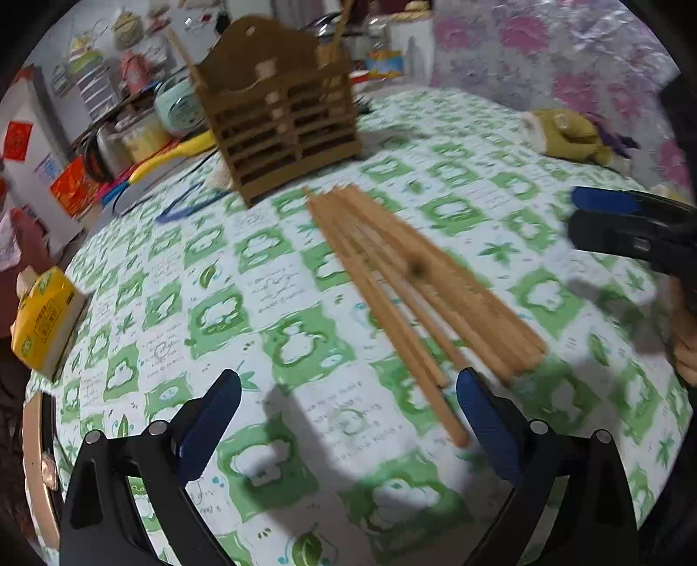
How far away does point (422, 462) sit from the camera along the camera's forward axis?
0.097 m

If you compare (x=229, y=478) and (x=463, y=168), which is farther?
(x=463, y=168)

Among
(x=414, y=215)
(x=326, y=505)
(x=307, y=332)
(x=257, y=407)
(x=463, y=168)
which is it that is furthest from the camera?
(x=463, y=168)

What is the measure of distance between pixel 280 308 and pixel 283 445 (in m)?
0.081

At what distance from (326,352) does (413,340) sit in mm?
45

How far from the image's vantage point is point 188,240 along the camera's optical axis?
0.223 m

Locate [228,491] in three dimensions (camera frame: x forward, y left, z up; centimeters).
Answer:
(9.4, 5.9, -9.4)

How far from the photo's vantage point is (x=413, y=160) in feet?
0.819

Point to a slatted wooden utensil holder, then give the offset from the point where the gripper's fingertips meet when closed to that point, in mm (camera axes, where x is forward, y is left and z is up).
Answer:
[279,126], offset (76, 65, 194)

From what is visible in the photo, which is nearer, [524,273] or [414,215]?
[524,273]

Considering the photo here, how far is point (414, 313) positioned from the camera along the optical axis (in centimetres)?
14.3

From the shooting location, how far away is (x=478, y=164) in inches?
9.21

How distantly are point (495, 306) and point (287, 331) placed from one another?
11.8 centimetres

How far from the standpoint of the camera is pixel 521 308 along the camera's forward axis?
0.135 metres

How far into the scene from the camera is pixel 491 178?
215 mm

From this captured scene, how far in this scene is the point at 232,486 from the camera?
96mm

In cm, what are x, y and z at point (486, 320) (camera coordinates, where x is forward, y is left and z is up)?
(13.0, -7.3, -1.3)

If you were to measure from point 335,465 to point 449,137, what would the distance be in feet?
1.181

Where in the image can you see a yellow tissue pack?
(43,318)
